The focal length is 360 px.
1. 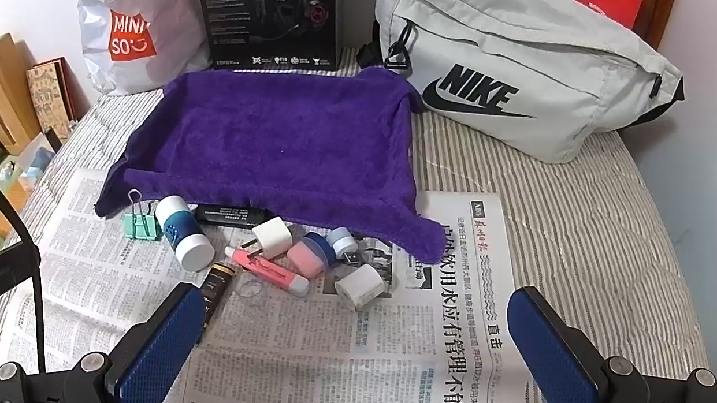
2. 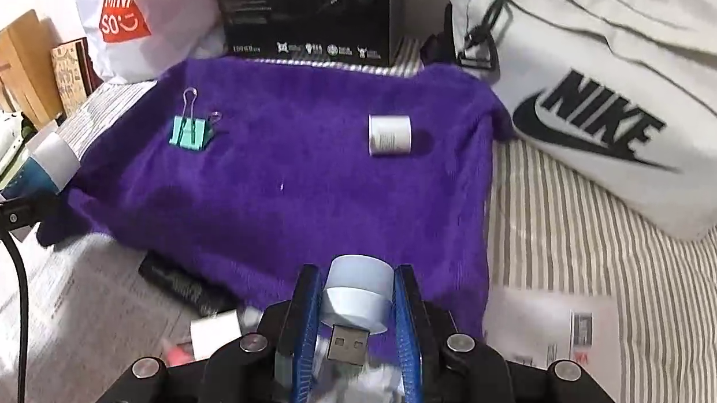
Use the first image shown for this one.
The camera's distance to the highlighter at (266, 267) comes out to 11.9in.
